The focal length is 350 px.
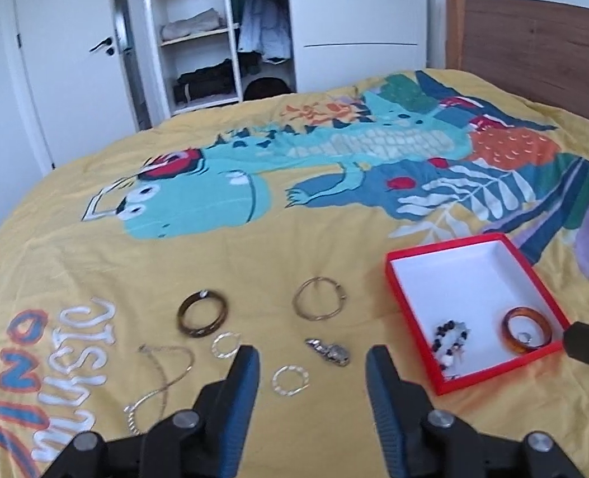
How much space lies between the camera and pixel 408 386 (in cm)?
8.8

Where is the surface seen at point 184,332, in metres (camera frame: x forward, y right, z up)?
(0.433, -0.149, -0.124)

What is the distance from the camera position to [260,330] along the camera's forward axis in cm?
42.7

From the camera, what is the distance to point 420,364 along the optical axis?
1.175 ft

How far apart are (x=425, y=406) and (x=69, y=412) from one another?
1.443ft

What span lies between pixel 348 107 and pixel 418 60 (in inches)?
34.84

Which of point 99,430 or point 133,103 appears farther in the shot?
point 133,103

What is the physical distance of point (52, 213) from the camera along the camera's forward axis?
2.589 feet

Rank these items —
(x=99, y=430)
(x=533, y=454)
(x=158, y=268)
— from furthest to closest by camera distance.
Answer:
1. (x=158, y=268)
2. (x=99, y=430)
3. (x=533, y=454)

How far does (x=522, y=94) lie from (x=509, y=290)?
104.3cm

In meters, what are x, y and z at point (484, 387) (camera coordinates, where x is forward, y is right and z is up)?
(0.320, 0.214, -0.165)

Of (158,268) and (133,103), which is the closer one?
(158,268)

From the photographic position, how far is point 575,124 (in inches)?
24.97

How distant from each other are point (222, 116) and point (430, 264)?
964 mm

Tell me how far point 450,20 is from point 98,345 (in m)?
1.783

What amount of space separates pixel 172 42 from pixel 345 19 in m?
0.848

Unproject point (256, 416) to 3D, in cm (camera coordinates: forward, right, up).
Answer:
(32.8, -4.2, -18.6)

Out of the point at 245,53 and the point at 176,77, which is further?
the point at 176,77

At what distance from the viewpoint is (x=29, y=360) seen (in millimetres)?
392

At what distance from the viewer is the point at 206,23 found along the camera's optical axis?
1448 millimetres

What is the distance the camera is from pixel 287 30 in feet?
4.770

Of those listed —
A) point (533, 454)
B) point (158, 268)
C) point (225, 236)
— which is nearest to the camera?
point (533, 454)

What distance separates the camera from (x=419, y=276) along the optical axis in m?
0.466
